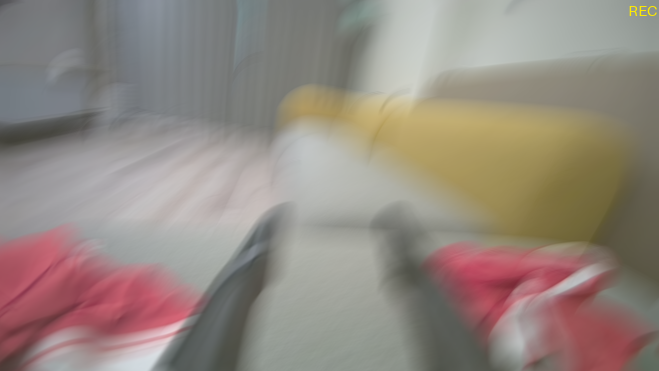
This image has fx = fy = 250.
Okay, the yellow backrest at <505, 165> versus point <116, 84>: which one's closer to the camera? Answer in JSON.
{"value": "yellow backrest at <505, 165>"}
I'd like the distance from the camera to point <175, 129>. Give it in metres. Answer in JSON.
{"value_m": 2.921}
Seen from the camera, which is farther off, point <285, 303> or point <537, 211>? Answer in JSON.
{"value": "point <537, 211>"}
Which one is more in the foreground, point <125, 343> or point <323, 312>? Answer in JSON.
{"value": "point <125, 343>"}
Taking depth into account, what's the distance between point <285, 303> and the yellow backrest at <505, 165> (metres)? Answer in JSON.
{"value_m": 0.788}
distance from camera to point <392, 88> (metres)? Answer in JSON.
{"value_m": 2.312}
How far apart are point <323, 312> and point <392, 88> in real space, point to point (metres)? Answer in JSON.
{"value_m": 2.413}
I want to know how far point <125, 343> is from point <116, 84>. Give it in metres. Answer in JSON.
{"value_m": 3.877}
